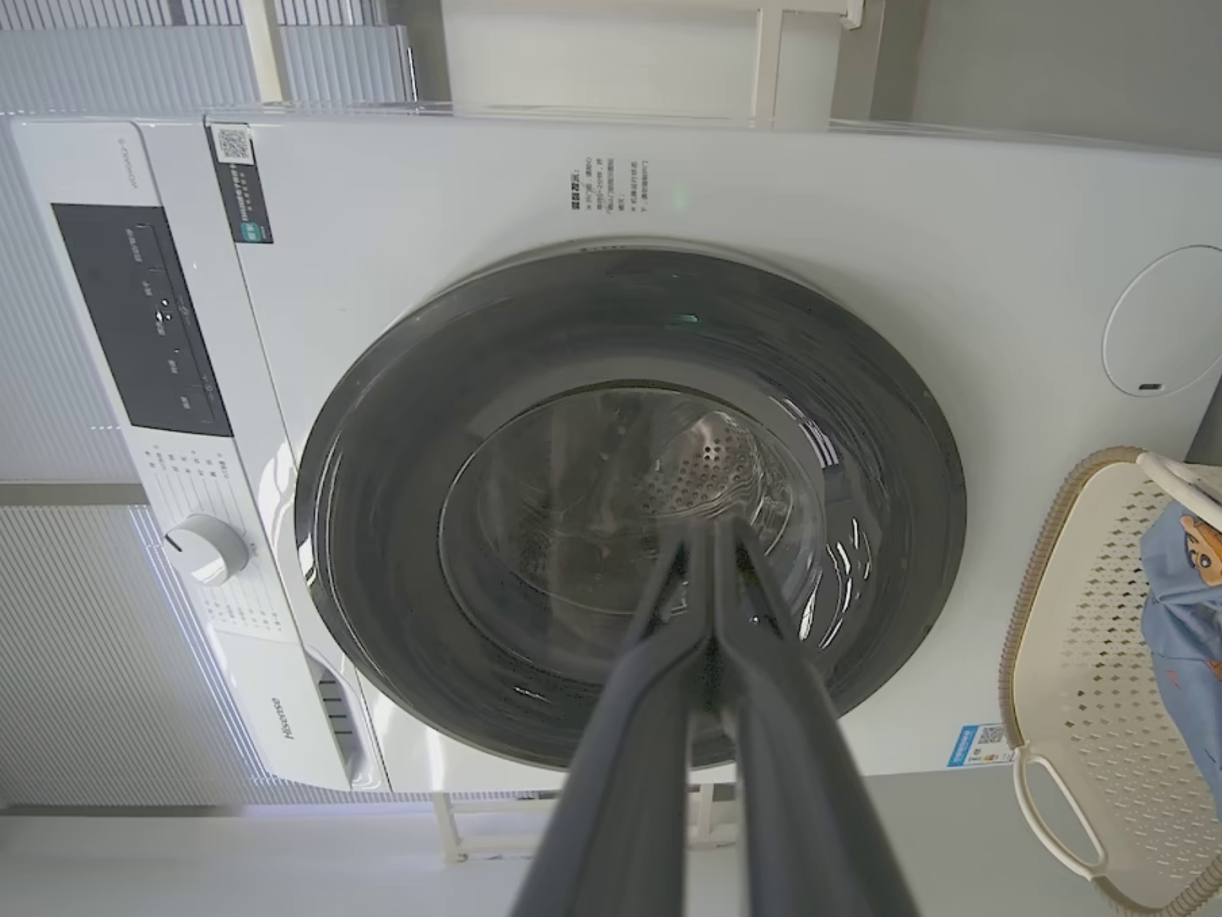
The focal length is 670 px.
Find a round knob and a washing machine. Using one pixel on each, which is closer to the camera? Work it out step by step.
Round knob: at (202, 543), depth ≈ 47.7 cm
Washing machine: at (491, 340), depth ≈ 37.0 cm
Compare the depths: 37.0 < 47.7
Closer to the camera: washing machine
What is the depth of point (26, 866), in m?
1.891
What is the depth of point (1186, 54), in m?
0.525
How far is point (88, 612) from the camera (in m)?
1.737
